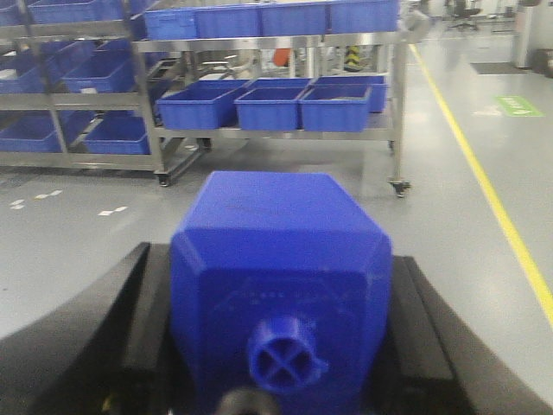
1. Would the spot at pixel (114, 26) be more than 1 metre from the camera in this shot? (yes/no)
Yes.
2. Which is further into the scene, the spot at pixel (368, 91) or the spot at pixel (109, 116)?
spot at pixel (109, 116)
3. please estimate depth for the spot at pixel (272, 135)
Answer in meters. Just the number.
2.3
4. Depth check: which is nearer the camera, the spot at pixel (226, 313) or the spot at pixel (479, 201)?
spot at pixel (226, 313)
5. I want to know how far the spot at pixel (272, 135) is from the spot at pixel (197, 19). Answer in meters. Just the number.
0.7
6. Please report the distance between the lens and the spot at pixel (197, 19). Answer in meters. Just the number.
2.3
